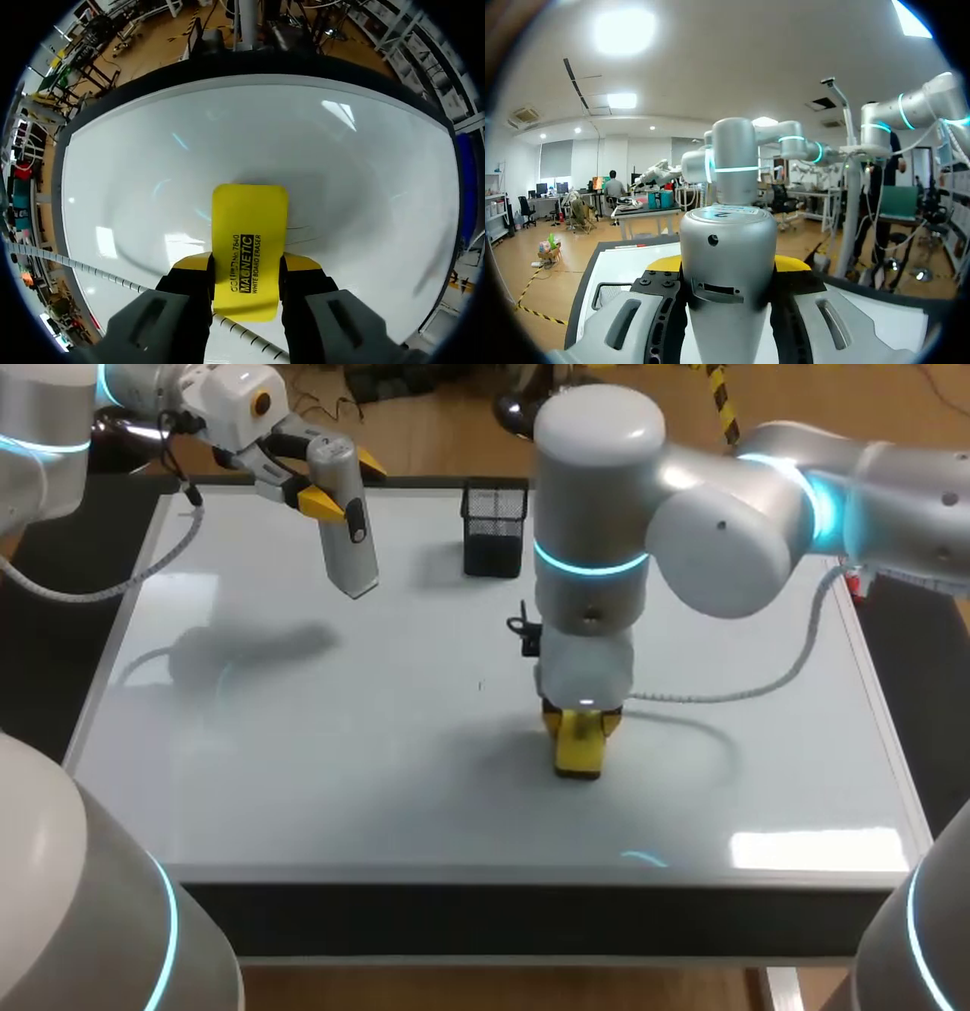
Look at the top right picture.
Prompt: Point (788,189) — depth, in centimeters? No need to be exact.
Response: 353 centimeters

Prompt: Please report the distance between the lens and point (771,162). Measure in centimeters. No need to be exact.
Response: 536 centimeters

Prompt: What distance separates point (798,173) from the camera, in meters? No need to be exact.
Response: 3.66 meters

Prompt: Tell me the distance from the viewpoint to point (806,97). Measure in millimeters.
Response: 2467 millimeters

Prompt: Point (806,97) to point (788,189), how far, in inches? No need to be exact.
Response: 82 inches

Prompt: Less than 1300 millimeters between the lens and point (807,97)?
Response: No

